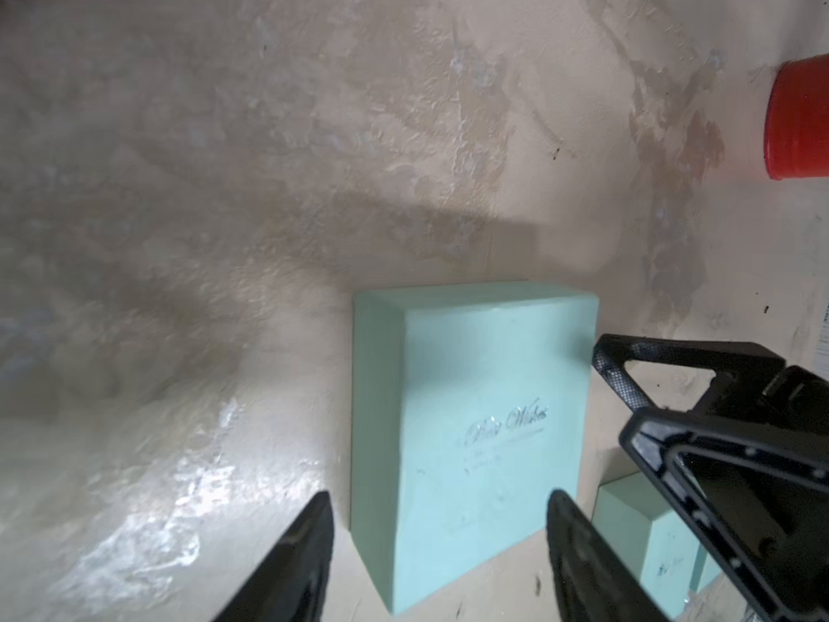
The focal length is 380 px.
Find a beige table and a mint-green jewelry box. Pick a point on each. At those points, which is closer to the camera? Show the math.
Beige table: pixel (157, 201), depth ~ 9.5 cm
Mint-green jewelry box: pixel (469, 410), depth ~ 11.7 cm
Comparison: 9.5 < 11.7
Answer: beige table
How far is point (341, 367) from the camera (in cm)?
13.1
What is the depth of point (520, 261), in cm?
17.1
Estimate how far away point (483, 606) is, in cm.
19.8
